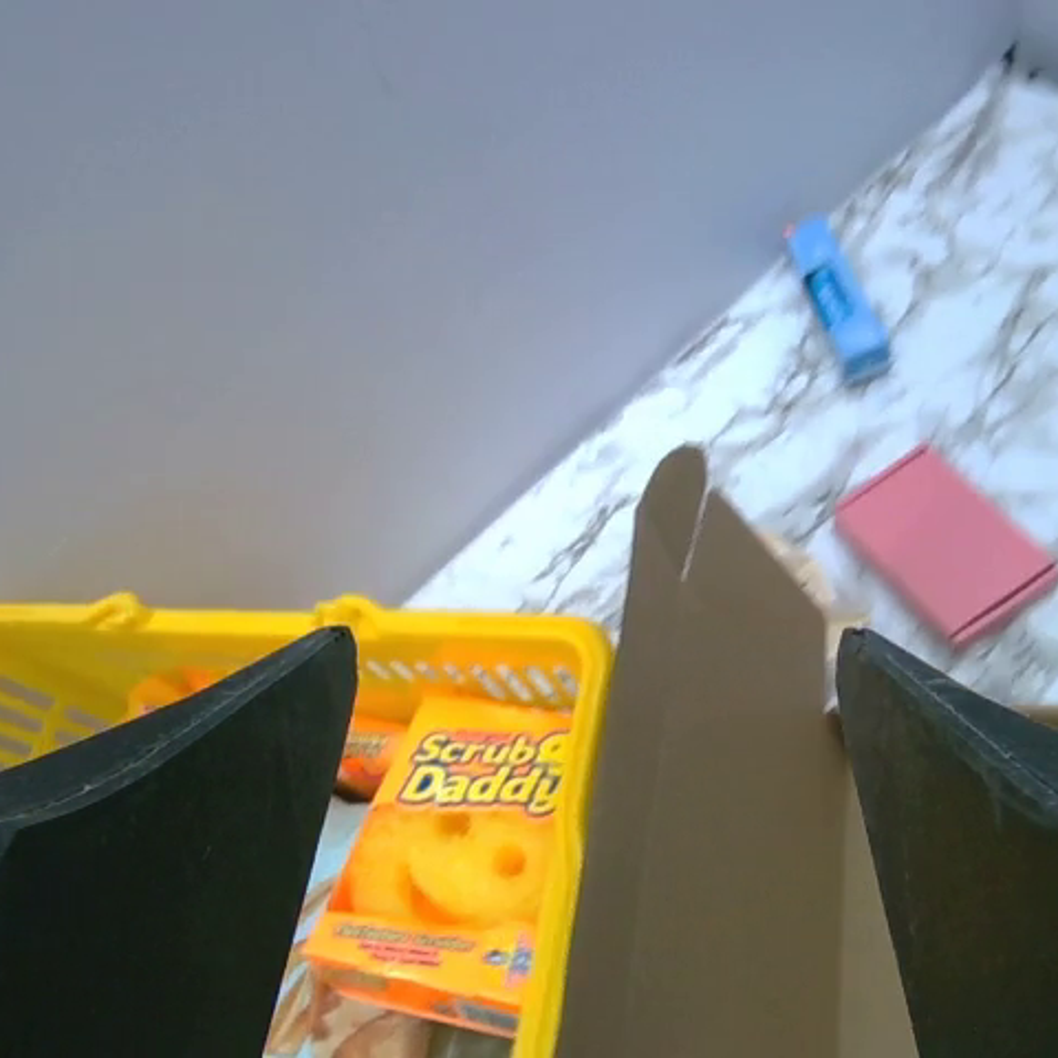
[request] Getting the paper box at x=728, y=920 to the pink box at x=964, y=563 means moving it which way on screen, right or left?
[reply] Right
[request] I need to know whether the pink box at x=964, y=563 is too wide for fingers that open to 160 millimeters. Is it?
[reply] No
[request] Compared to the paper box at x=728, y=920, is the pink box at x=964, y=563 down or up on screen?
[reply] Up
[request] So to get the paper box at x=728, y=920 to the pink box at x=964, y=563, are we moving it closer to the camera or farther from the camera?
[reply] Farther
